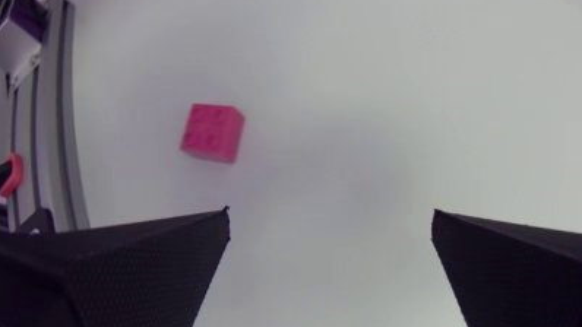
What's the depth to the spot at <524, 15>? 18.3 cm
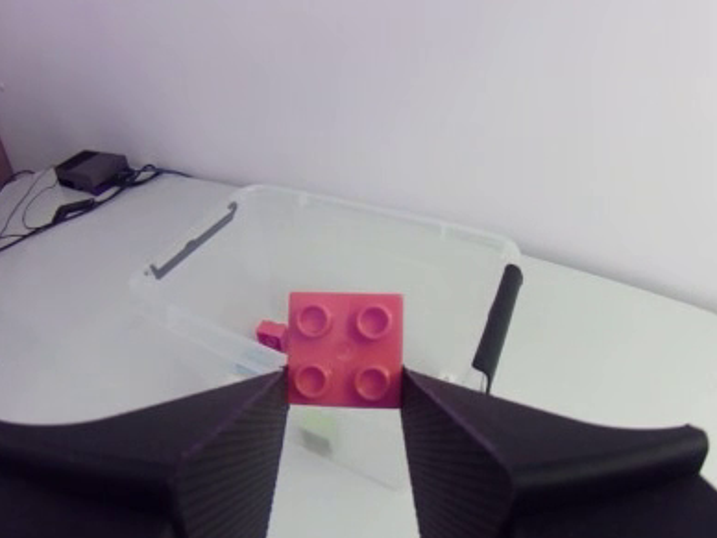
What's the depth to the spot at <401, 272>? 40.8 cm
